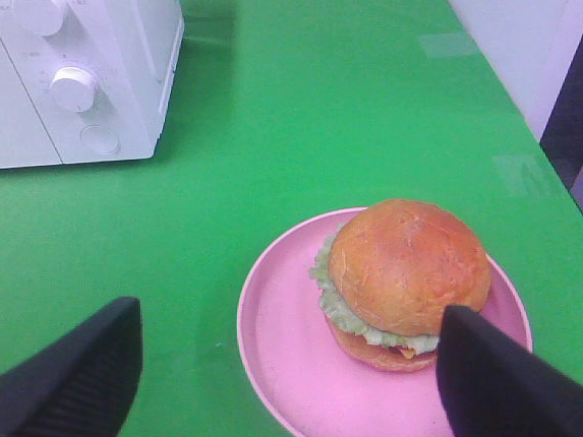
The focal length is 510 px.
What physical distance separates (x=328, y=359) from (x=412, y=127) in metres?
0.273

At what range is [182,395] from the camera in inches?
14.67

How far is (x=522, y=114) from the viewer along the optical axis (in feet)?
1.737

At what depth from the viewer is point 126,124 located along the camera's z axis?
0.482 metres

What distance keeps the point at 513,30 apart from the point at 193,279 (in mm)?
445

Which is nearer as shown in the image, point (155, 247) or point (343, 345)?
point (343, 345)

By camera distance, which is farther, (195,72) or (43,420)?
(195,72)

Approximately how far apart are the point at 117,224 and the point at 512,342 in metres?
0.442

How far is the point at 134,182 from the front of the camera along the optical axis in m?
0.523

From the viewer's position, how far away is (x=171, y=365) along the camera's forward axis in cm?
38.9

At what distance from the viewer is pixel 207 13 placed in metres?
0.735

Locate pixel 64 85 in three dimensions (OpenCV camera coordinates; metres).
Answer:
(-0.192, -0.112, 0.432)

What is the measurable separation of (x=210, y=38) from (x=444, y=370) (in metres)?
0.647

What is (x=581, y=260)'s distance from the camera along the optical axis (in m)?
0.407

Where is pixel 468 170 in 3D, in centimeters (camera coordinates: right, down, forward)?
(16.9, -4.6, 48.6)

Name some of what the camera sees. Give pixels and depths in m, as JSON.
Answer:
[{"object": "pink plate", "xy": [286, 356], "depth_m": 0.380}, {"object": "burger", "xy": [407, 273], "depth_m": 0.303}, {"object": "wall", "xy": [519, 40], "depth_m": 0.559}]

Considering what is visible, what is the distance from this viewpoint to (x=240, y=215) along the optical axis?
0.478 meters

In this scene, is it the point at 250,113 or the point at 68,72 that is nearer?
the point at 68,72
